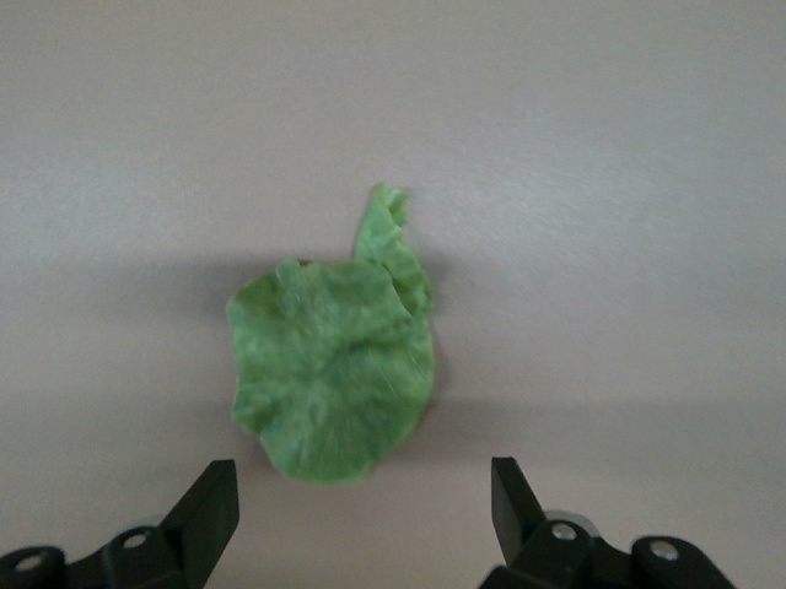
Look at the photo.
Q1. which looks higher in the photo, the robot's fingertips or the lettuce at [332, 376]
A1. the lettuce at [332, 376]

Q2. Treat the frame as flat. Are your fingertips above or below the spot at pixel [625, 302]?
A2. below

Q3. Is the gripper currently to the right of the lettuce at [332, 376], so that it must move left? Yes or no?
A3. yes

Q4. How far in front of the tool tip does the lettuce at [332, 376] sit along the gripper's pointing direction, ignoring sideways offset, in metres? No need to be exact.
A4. around 0.08 metres

